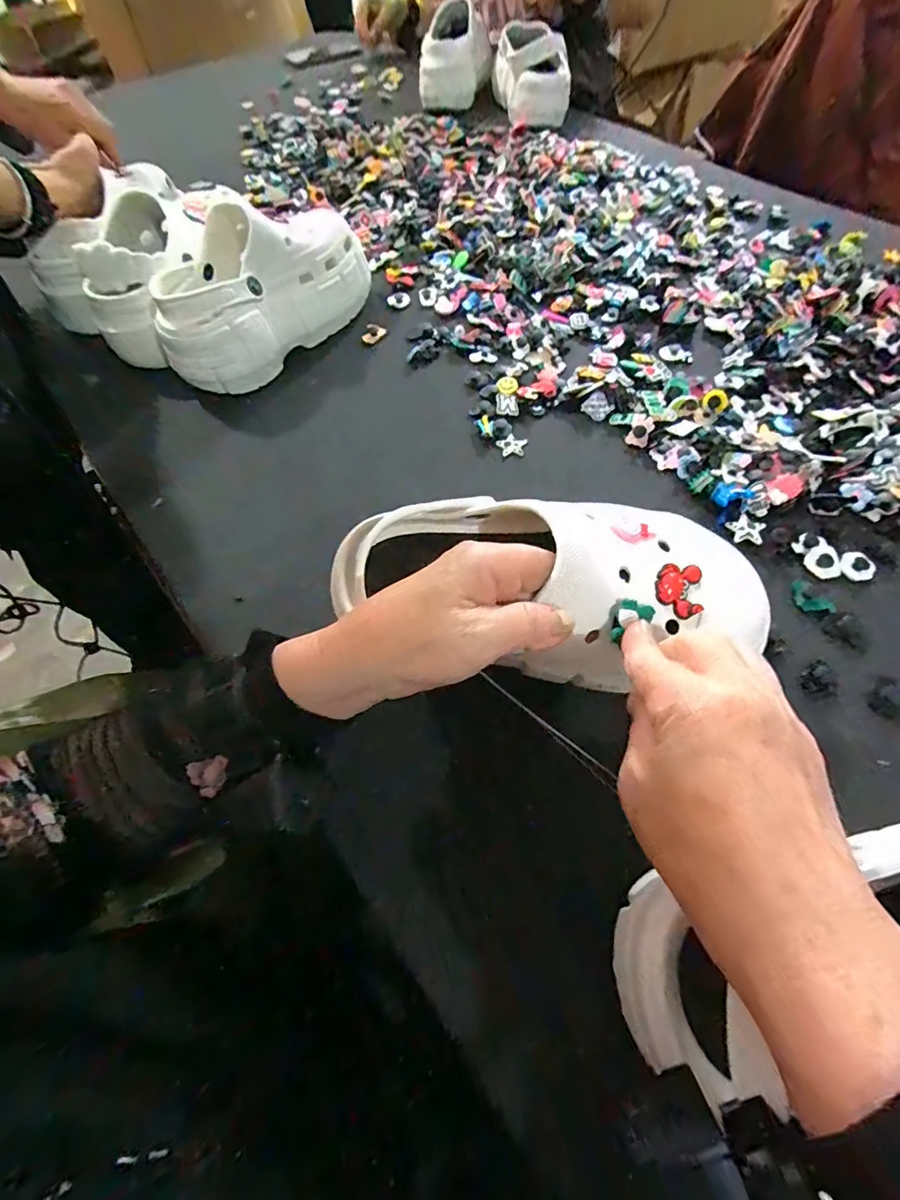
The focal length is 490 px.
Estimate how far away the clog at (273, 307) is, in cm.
49.3
